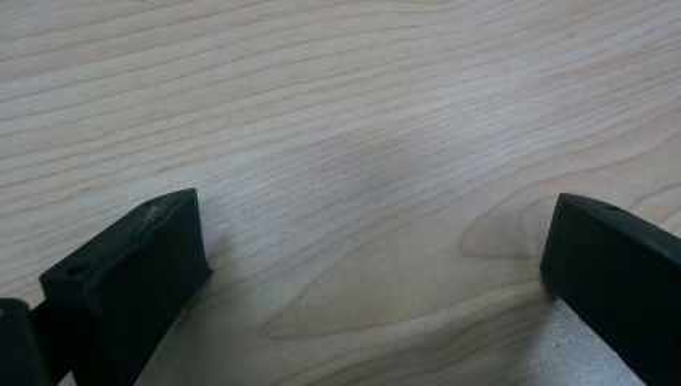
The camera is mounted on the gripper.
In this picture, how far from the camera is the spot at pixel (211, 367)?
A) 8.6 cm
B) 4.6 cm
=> A
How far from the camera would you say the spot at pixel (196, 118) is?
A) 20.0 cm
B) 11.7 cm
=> B
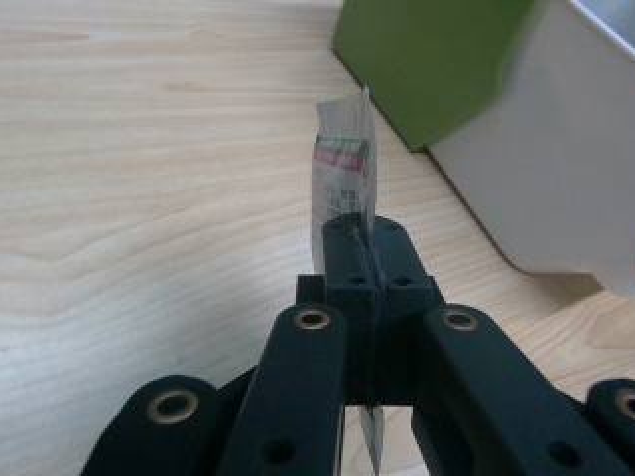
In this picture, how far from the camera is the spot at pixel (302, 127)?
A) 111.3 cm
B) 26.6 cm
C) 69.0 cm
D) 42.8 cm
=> B
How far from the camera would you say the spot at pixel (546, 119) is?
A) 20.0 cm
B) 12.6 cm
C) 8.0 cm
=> A
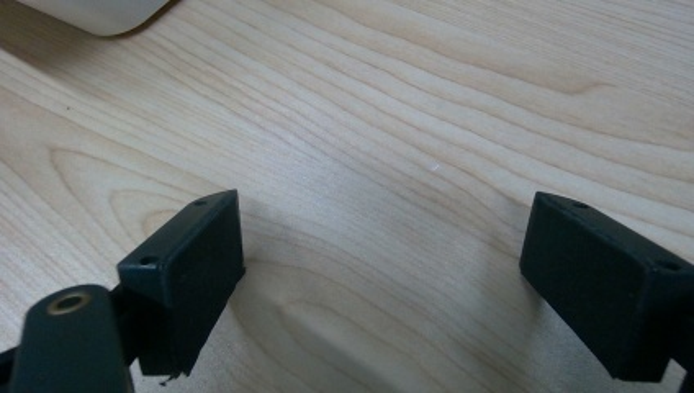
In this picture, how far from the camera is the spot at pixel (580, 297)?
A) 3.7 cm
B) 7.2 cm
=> B
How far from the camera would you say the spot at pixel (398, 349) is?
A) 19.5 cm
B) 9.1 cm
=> B
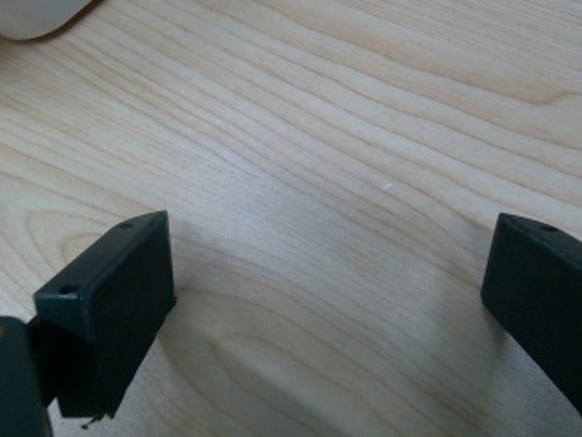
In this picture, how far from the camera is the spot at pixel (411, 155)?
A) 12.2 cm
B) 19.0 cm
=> A
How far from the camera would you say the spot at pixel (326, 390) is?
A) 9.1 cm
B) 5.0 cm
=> A
